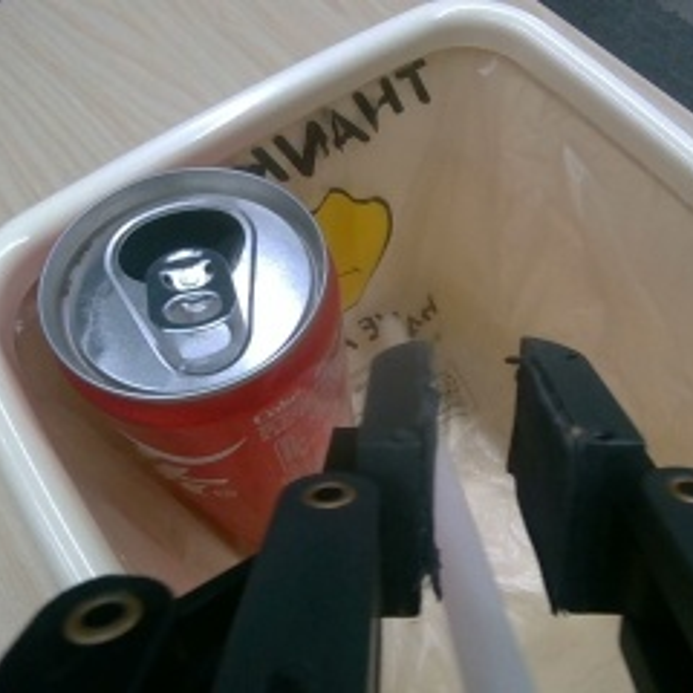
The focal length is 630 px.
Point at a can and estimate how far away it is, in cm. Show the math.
Pixel: (189, 293)
Endpoints: (119, 428), (318, 235)
Span in pixels = √((318 − 119)² + (428 − 235)²) = 277 px
Physical span ≈ 5.3 cm
Depth = focal length × physical span ÷ span in pixels = 630 × 5.3 ÷ 277 = 12.1 cm
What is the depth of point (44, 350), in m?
0.12
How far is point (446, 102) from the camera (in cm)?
18.8
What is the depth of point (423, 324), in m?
0.27
